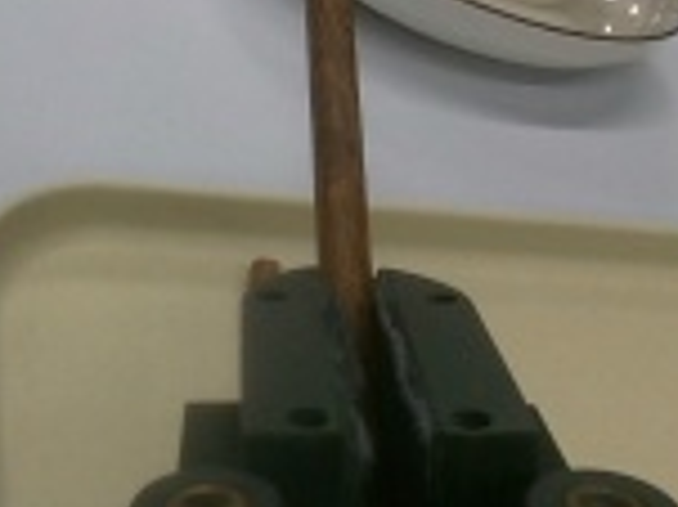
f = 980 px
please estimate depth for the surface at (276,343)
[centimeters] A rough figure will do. 9 cm
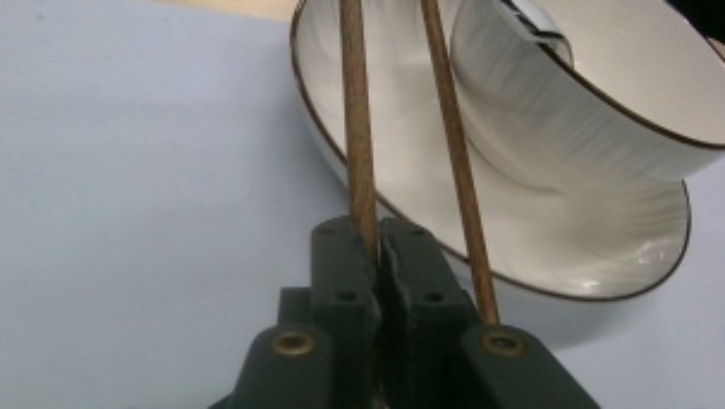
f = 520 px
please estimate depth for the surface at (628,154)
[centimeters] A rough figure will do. 17 cm
